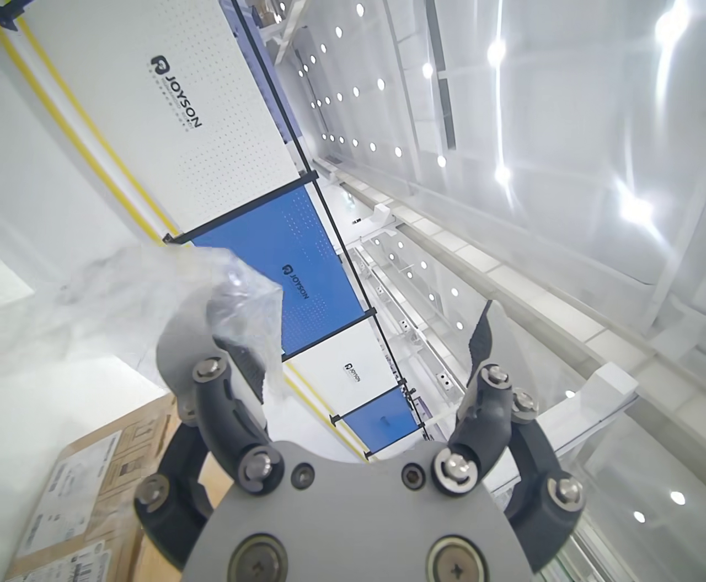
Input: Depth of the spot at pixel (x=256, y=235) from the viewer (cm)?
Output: Estimated at 201.7cm.
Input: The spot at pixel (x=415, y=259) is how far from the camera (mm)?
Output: 8986mm.
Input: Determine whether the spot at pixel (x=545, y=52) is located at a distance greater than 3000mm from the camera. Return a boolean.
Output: true
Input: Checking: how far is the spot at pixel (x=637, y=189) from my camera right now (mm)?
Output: I'd say 4165mm.
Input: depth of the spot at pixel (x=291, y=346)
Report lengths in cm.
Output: Its depth is about 270.3cm.
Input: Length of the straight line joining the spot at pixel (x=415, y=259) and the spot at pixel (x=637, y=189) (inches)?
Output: I'd say 222.9in.
